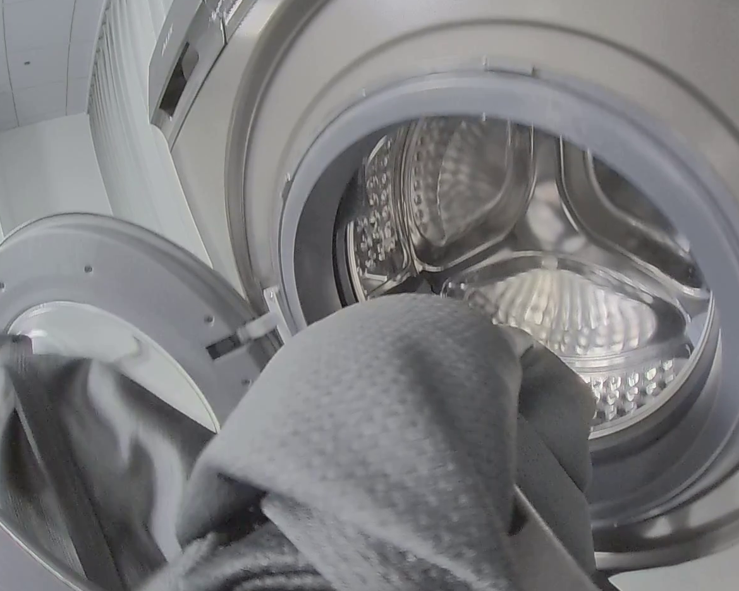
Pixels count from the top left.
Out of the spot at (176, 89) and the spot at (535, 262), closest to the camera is the spot at (176, 89).
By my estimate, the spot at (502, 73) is 10.1 centimetres from the camera.
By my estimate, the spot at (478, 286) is 51.8 centimetres from the camera.
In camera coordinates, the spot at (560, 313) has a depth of 43.5 centimetres.
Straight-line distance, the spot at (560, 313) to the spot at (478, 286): 13.8 centimetres.
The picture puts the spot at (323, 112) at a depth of 17.5 centimetres.
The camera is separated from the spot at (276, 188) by 24.0 centimetres.
